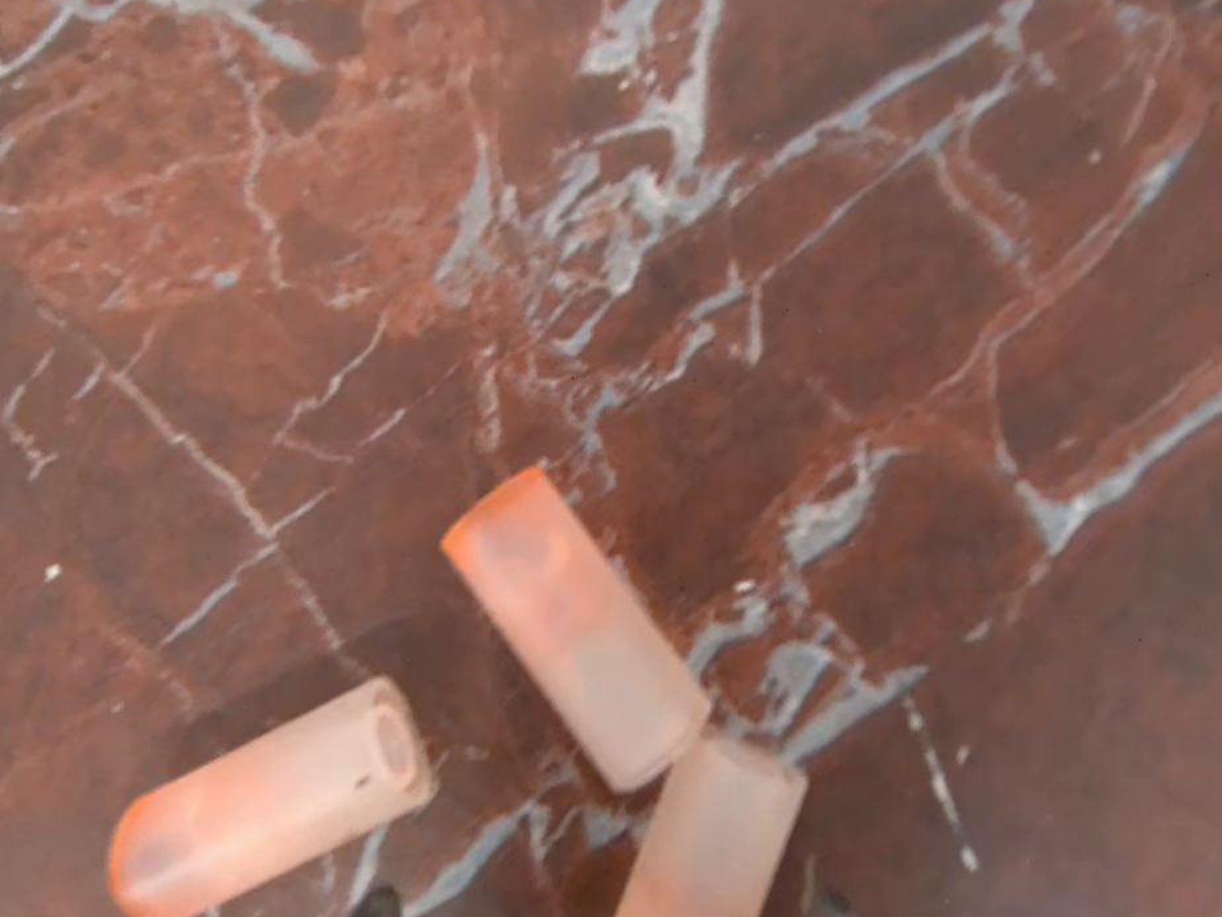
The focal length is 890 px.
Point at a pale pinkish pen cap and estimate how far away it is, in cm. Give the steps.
Position in the image: (320, 781)
Edges: (235, 749), (294, 867)
Apparent size = sqrt((294 - 235)**2 + (867 - 749)**2) = 132 px
Physical size ~ 1.5 cm
Depth = focal length * physical size / apparent size = 890 * 1.5 / 132 = 10.1 cm
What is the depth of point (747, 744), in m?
0.113
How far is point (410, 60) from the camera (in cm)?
12.4
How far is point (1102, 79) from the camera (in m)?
0.115
